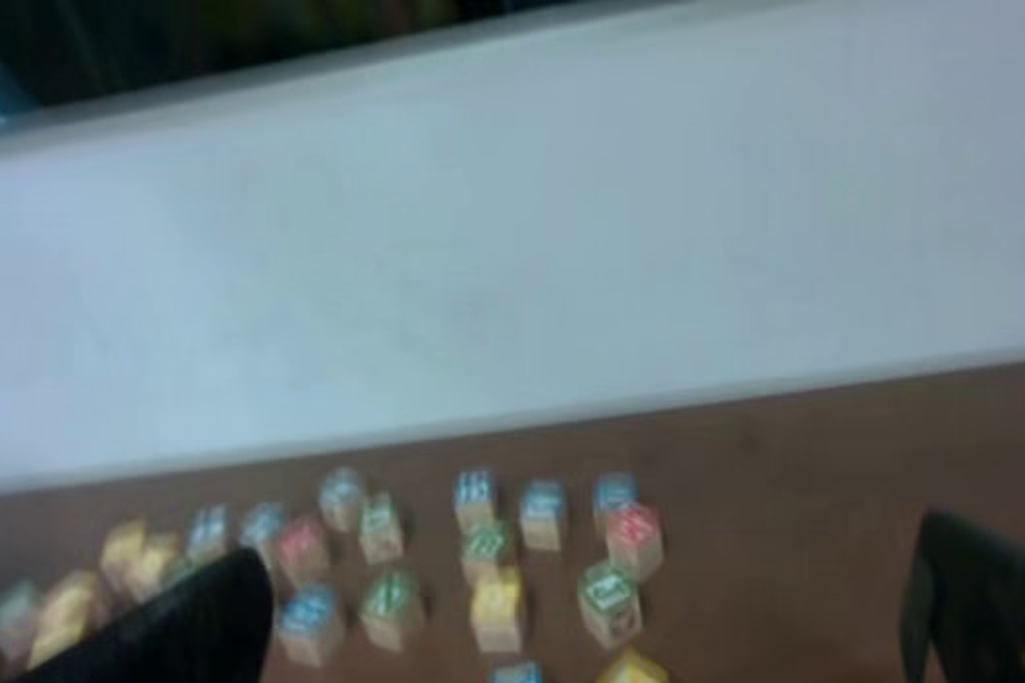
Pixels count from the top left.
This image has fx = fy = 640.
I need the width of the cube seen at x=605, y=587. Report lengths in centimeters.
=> approx. 3.8 cm
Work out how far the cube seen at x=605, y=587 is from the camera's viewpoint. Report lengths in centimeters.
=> approx. 41.4 cm
